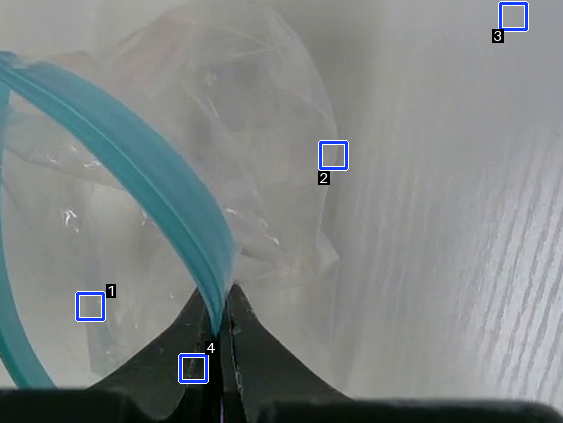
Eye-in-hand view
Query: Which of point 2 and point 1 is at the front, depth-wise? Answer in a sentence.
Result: Of the two, point 2 and point 1, the one nearest the camera is point 2.
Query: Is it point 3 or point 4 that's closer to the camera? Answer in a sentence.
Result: Of point 3 and point 4, the camera is closer to point 4.
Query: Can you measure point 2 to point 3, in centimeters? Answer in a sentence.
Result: As the crow flies, point 2 to point 3 is 8.1 centimetres.
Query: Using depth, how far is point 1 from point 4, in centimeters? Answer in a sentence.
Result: The distance of point 1 from point 4 is about 18.5 centimetres.
